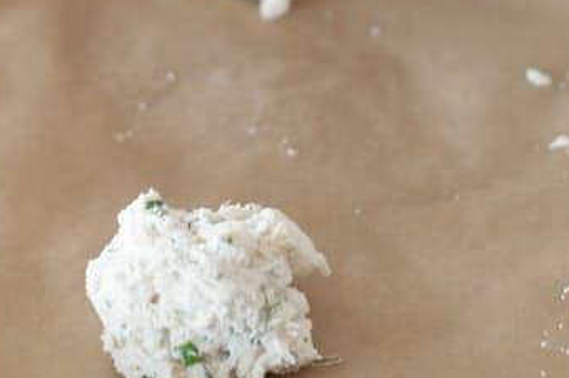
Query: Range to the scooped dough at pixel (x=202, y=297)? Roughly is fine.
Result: 25 in
